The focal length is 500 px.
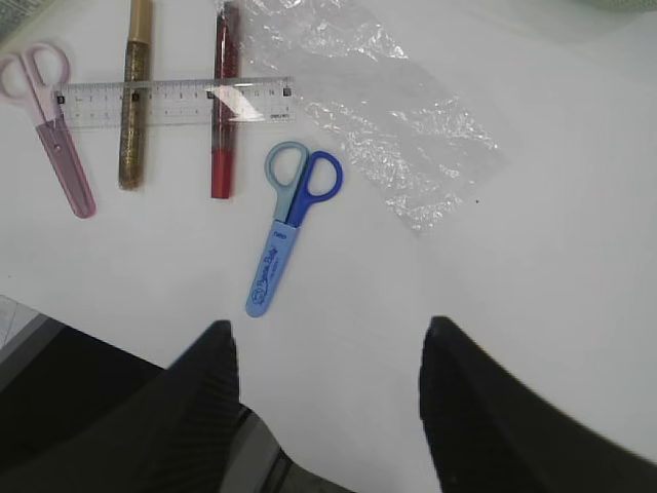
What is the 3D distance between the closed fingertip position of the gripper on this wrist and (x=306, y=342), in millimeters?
239

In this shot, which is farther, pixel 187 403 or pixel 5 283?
pixel 5 283

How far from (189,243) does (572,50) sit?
0.942 ft

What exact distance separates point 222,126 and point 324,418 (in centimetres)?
21.3

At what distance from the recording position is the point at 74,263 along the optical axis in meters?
0.358

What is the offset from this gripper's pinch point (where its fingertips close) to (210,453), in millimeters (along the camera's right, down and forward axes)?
(-22, 18, -24)

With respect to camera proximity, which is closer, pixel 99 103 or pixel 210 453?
pixel 210 453

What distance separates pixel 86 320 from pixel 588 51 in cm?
38.7

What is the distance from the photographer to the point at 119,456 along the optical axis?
6.7 cm

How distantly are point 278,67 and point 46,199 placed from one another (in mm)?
187

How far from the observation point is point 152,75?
348 mm

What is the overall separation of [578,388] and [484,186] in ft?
0.497

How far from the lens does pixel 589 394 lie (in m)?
0.344

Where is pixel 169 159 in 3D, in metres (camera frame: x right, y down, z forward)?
(-0.111, -0.047, 0.350)

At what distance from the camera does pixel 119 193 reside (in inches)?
13.93

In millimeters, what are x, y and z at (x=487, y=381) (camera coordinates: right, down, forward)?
(27, 27, 88)

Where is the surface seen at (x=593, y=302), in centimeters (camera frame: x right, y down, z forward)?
(17.6, 5.0, 34.0)

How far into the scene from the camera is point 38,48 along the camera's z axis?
13.78 inches

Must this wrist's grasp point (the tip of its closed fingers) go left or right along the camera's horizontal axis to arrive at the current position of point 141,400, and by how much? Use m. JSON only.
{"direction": "left", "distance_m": 0.030}

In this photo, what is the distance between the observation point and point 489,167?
0.339 m

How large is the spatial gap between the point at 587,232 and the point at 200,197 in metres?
0.263

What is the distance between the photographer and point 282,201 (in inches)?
13.46

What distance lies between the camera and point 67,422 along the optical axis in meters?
0.540

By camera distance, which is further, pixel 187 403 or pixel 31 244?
pixel 31 244

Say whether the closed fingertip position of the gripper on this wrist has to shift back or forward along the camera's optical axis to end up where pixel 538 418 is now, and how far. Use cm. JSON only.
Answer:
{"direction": "back", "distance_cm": 4.4}
